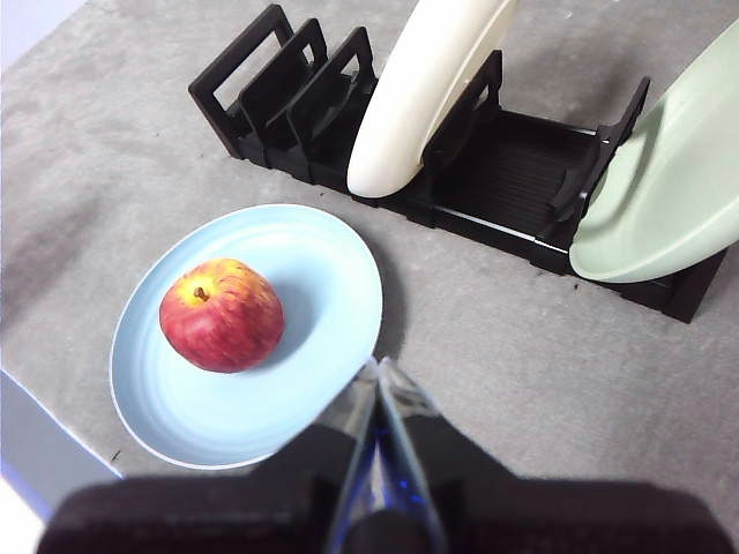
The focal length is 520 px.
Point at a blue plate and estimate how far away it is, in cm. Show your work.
Pixel: (203, 420)
Opposite edges: (136, 439), (348, 227)
Apparent span = sqrt((348 - 136)^2 + (439 - 227)^2) = 300 px
Real span ≈ 20.0 cm
Depth = focal length * real span / apparent span = 520 * 20.0 / 300 = 34.7 cm
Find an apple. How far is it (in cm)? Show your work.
Pixel: (222, 317)
Opposite edges: (182, 277), (263, 358)
Apparent span = sqrt((263 - 182)^2 + (358 - 277)^2) = 115 px
Real span ≈ 7.4 cm
Depth = focal length * real span / apparent span = 520 * 7.4 / 115 = 33.5 cm
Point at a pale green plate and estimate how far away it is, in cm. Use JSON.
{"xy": [663, 212], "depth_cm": 30.3}
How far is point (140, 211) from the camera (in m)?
0.482
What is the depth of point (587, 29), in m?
0.467
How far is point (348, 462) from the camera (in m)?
0.085
